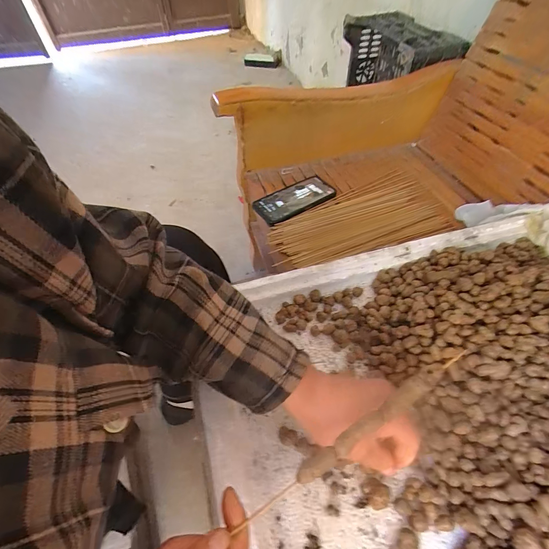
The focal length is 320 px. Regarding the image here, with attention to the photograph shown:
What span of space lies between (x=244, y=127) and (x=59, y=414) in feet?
2.006

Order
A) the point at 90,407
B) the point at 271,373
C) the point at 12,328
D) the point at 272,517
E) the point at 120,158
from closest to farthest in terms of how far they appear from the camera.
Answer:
the point at 12,328 → the point at 90,407 → the point at 271,373 → the point at 272,517 → the point at 120,158

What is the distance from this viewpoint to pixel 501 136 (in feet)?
1.936

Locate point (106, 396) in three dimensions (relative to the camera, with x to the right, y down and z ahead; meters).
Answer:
(-0.097, 0.070, 0.183)

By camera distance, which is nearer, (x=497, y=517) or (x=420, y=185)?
(x=497, y=517)

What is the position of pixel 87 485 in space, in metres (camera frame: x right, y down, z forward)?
(-0.097, 0.109, 0.164)

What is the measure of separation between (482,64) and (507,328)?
0.577 m

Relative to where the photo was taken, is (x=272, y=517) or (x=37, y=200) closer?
(x=37, y=200)

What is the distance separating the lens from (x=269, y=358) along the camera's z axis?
26.4 centimetres

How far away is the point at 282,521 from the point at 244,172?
2.111ft

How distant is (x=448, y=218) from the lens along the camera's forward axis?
0.594 meters

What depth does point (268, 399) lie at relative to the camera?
26.6cm

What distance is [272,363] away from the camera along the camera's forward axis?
26.2 centimetres

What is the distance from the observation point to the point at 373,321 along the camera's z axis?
40.7cm

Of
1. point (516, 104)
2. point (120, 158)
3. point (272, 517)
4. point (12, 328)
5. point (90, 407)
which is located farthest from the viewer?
point (120, 158)

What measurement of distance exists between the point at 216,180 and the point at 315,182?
2.565ft

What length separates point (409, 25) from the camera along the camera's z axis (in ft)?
2.745

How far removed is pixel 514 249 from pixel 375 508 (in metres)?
0.424

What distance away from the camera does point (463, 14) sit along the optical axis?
0.780 metres

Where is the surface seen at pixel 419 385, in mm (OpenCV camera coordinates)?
(106, 81, 230)

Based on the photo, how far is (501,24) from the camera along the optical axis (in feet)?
1.975

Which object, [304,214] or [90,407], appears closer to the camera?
[90,407]

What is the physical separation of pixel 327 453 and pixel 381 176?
61.1 centimetres
